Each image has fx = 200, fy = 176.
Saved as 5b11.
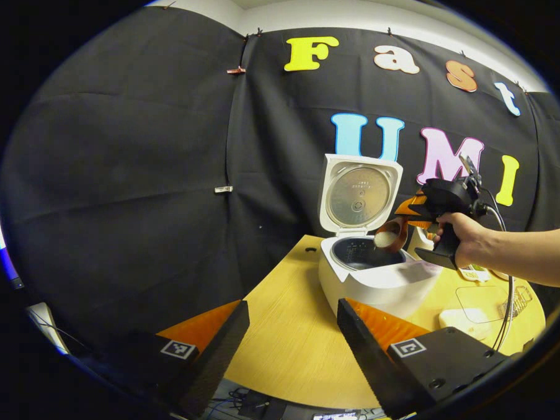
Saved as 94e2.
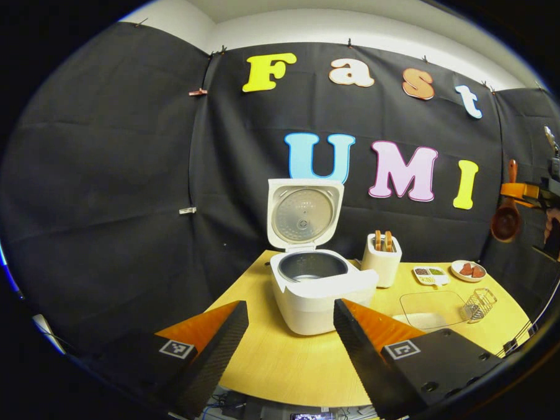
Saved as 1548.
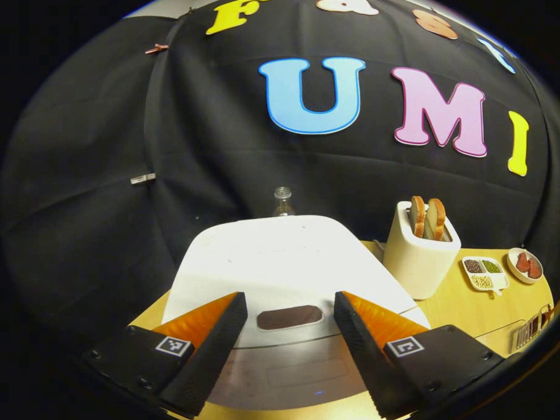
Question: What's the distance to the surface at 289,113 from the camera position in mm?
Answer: 531 mm

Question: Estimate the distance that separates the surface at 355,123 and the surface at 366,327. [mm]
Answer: 560 mm

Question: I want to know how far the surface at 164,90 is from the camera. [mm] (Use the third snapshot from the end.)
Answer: 534 mm

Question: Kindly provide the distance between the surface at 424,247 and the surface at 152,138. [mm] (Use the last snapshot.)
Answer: 951 mm

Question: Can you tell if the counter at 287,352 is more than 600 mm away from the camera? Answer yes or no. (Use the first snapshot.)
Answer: no

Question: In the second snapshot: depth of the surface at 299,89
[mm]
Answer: 834 mm

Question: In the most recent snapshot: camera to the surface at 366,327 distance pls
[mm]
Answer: 90 mm

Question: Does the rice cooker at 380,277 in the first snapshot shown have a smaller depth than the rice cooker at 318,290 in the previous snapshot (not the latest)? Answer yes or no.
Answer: yes

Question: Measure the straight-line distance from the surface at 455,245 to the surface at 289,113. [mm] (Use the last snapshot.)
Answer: 570 mm

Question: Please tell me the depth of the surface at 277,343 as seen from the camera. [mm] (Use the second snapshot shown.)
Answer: 386 mm

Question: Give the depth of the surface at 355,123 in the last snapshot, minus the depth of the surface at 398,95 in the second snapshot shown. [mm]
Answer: -206 mm

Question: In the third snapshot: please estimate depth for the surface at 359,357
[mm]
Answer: 73 mm

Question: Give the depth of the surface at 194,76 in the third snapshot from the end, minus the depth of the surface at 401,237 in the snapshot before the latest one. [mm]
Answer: -197 mm

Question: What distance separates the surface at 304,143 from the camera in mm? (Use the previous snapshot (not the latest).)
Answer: 892 mm

